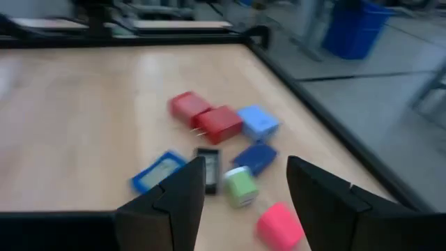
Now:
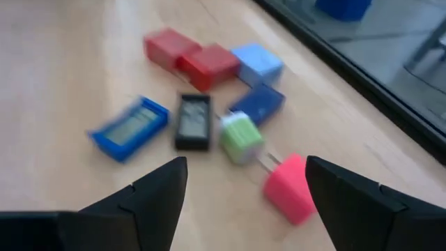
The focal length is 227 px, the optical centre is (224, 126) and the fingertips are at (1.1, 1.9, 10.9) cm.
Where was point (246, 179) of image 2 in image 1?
[243, 219]
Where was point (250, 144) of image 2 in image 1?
[247, 193]
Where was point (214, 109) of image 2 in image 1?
[222, 160]
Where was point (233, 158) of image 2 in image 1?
[234, 203]
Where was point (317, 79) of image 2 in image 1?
[308, 135]
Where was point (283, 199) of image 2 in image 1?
[271, 236]
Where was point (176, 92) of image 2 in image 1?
[193, 145]
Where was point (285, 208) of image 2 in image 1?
[272, 243]
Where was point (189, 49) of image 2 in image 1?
[204, 111]
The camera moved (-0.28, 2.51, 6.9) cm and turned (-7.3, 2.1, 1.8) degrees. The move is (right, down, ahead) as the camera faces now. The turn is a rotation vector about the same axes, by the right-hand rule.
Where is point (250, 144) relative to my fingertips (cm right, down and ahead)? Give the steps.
Same point in image 1: (247, 193)
Lens distortion: small
Corrected for the turn = (247, 193) rotated by (7.3, -2.1, -1.8) degrees = (240, 162)
Parallax in y = 162 - 144 = 18 px
Pixels from centre = 162 - 126 = 36 px
Depth = (focal length * move down - pixels from centre * move ahead) / parallax = (227 * 2.51 - 36 * 6.9) / 18 = (569.77 - 248.4) / 18 = 321.37 / 18 = 17.9 cm
Right of the camera = (x - centre x) * depth / focal length = (250 - 224) * 17.9 / 227 = 2.1 cm
Down from the camera = (y - centre y) * depth / focal length = (144 - 126) * 17.9 / 227 = 1.4 cm
Offset = (right, down, depth) - fingertips = (2.1, 1.4, 17.9) - (1.1, 1.9, 10.9) = (1.0, -0.5, 7.0) cm
Is that point where the fingertips would close? no
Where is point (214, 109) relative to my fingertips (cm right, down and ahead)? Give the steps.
Same point in image 1: (222, 160)
Lens distortion: small
Corrected for the turn = (222, 160) rotated by (7.3, -2.1, -1.8) degrees = (214, 131)
Parallax in y = 131 - 109 = 22 px
Pixels from centre = 131 - 126 = 5 px
Depth = (focal length * move down - pixels from centre * move ahead) / parallax = (227 * 2.51 - 5 * 6.9) / 22 = (569.77 - 34.5) / 22 = 535.27 / 22 = 24.3 cm
Right of the camera = (x - centre x) * depth / focal length = (214 - 224) * 24.3 / 227 = -1.1 cm
Down from the camera = (y - centre y) * depth / focal length = (109 - 126) * 24.3 / 227 = -1.8 cm
Offset = (right, down, depth) - fingertips = (-1.1, -1.8, 24.3) - (1.1, 1.9, 10.9) = (-2.2, -3.7, 13.4) cm
Is that point where the fingertips would close? no
